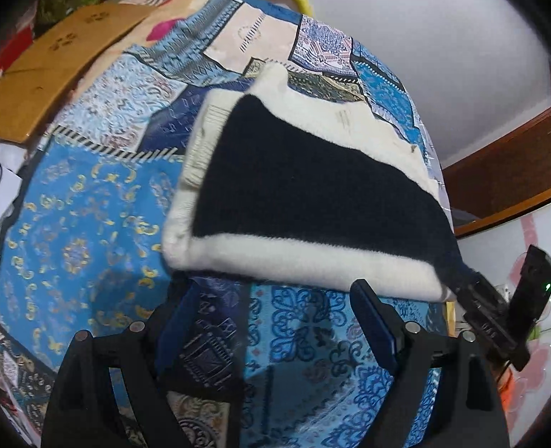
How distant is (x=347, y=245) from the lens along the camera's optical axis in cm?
12.9

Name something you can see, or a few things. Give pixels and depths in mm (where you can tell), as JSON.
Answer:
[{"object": "patchwork bedspread", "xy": [89, 222], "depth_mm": 129}, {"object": "knitted sweater", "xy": [310, 194]}]

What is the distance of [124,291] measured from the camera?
0.362 ft

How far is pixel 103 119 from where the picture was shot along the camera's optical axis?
15.5 cm

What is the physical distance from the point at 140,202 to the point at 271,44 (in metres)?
0.454

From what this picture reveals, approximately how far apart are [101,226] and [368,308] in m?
0.186

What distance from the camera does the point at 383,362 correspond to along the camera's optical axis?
66mm

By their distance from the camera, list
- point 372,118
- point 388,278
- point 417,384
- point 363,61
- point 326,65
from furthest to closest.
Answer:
point 363,61 > point 326,65 > point 372,118 > point 388,278 > point 417,384

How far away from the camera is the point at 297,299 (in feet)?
0.441

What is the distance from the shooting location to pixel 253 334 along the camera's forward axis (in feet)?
0.381

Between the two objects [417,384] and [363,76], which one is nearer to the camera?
[417,384]

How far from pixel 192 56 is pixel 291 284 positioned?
1.266ft

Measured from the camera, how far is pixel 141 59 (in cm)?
18.6

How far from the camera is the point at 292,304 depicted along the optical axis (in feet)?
0.434

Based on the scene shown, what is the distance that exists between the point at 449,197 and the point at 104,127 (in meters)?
2.475

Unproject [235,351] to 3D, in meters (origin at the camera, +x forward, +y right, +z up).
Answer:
(0.108, -0.023, -0.073)

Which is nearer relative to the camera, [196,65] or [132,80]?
[132,80]

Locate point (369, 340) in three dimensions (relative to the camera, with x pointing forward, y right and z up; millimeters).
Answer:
(82, 42, -52)
